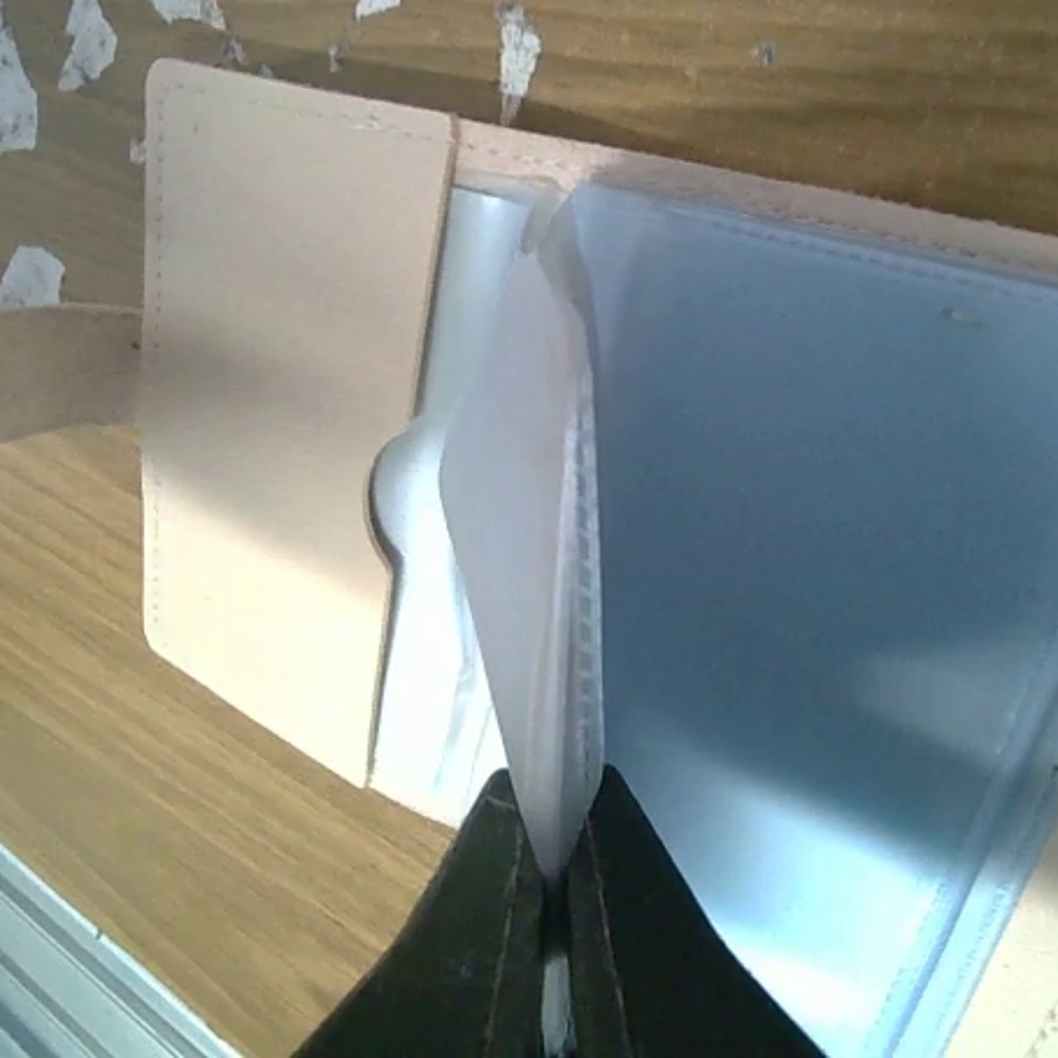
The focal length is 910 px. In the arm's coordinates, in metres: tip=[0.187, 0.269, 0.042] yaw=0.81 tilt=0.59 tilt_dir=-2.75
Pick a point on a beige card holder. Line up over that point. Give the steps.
Beige card holder: at (266, 361)
Spot straight below the gripper: (666, 713)
Error right in the picture ≈ -0.068 m
Error up in the picture ≈ 0.043 m
Picture right, in the arm's axes = (cos(yaw), sin(yaw)) = (cos(0.81), sin(0.81)) = (0.689, 0.724)
Picture up, in the arm's axes = (-sin(yaw), cos(yaw)) = (-0.724, 0.689)
Move = error right × picture right + error up × picture up = -0.068 × (0.689, 0.724) + 0.043 × (-0.724, 0.689) = (-0.078, -0.020) m
Goal = tip + move = (0.187, 0.269) + (-0.078, -0.020) = (0.109, 0.249) m
Length of the move = √((-0.078)² + (-0.020)²) = 0.081 m
Lined up before the move (within 0.02 m)? 0.081 ≥ 0.02, so no
